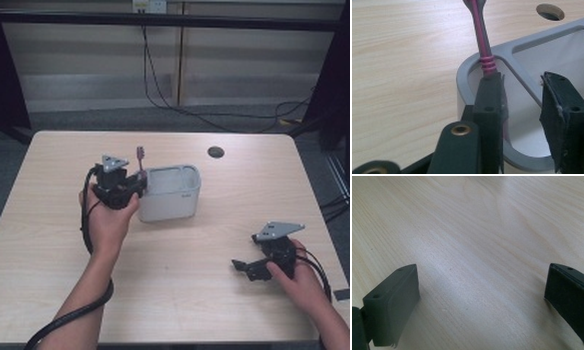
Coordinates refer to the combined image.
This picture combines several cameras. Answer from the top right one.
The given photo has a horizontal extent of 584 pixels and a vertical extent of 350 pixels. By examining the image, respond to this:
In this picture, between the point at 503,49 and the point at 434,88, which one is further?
the point at 434,88

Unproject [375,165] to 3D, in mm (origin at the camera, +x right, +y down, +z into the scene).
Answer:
(-22, 19, 62)

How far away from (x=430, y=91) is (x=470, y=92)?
0.166m

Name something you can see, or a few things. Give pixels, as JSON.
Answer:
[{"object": "toothbrush", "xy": [479, 16]}]

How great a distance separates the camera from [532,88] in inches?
4.32

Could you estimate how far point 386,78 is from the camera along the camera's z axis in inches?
10.58

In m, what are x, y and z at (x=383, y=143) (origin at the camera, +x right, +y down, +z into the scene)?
(-0.073, 0.050, 0.222)

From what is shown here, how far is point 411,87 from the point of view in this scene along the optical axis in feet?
0.864

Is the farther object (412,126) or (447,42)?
(447,42)

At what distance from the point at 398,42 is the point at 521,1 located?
213 millimetres

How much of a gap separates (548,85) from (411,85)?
196mm

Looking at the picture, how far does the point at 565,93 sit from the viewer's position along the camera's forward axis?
8.3cm

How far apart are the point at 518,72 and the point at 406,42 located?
21.5 centimetres

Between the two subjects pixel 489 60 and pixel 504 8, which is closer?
pixel 489 60

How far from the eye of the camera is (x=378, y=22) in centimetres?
32.8

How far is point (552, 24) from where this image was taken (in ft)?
1.169

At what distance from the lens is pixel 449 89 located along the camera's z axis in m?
0.264

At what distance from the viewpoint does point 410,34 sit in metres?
0.317
